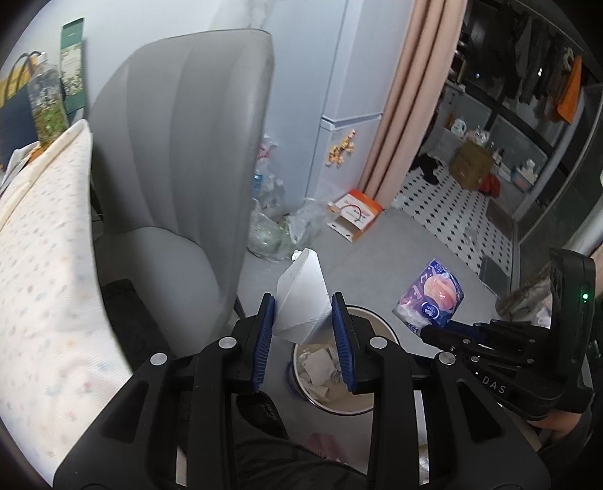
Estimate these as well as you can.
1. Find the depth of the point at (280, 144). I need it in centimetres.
96.2cm
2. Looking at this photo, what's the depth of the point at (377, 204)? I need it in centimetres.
123.8cm
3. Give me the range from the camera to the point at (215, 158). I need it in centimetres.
31.4cm
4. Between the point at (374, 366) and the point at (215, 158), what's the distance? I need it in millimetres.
334mm
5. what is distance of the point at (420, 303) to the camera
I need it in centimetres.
18.2cm
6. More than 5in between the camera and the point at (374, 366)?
No
